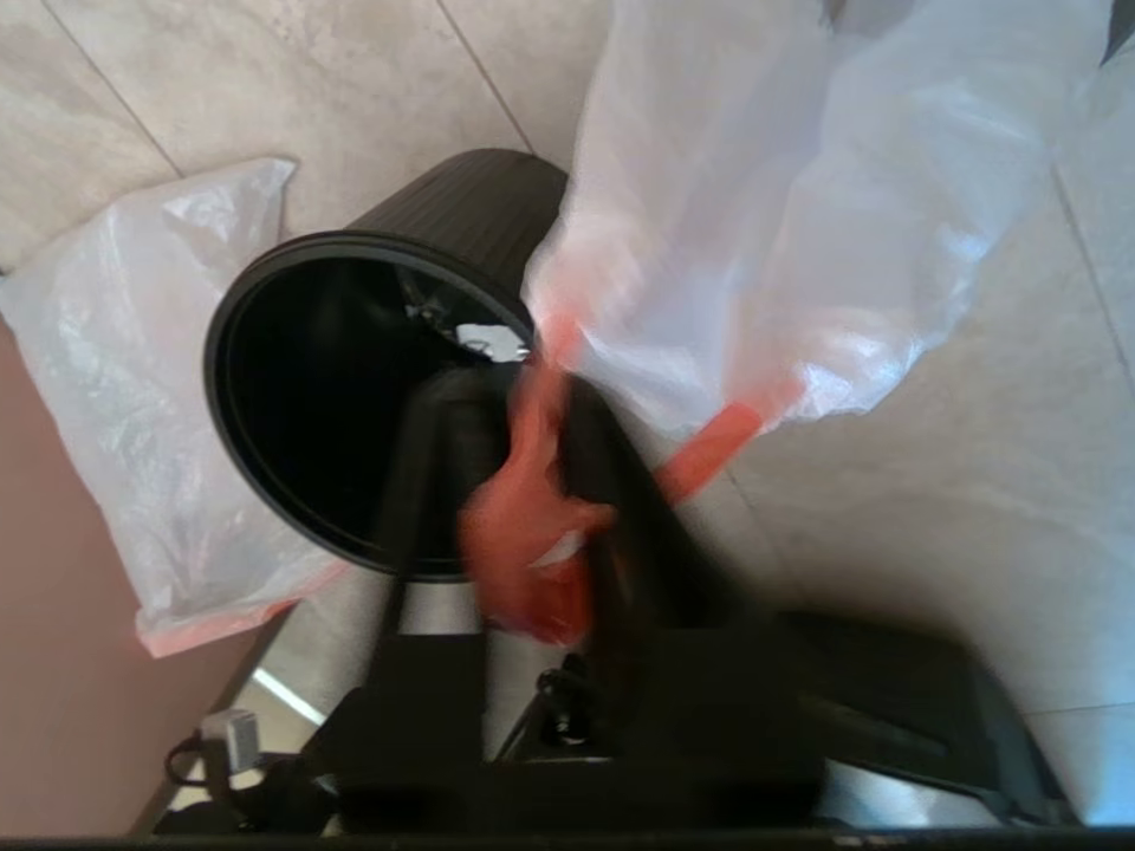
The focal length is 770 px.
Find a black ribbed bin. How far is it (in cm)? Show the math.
Position in the image: (343, 311)
Opposite edges: (263, 498), (487, 151)
Apparent span = √((487 − 263)² + (498 − 151)²) = 413 px
True span ≈ 31.0 cm
Depth = focal length × true span / apparent span = 770 × 31.0 / 413 = 57.8 cm
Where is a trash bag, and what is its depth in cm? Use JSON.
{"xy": [106, 303], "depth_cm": 74.8}
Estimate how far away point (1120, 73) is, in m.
0.47
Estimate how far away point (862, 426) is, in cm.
65.5
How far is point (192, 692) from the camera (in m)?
0.88
